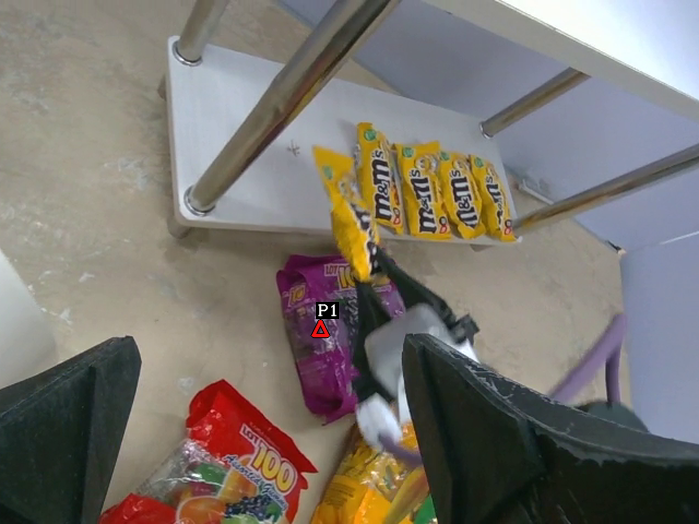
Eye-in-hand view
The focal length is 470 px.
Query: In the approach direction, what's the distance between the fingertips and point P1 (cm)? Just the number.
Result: 18.6
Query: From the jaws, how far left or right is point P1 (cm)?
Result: 3.2 right
